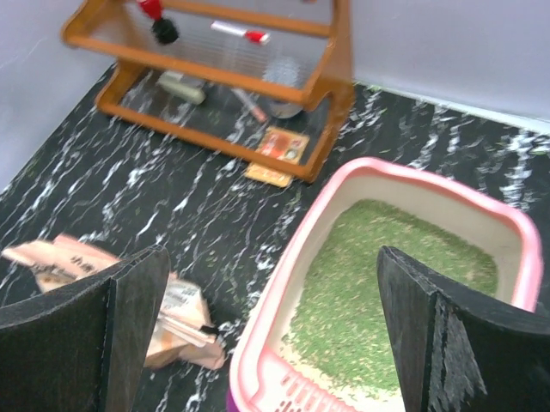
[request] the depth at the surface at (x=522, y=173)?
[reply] ~55.0 cm
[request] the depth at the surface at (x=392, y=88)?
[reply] ~67.1 cm
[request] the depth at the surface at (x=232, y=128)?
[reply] ~71.0 cm
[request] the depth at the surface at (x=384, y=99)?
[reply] ~66.6 cm
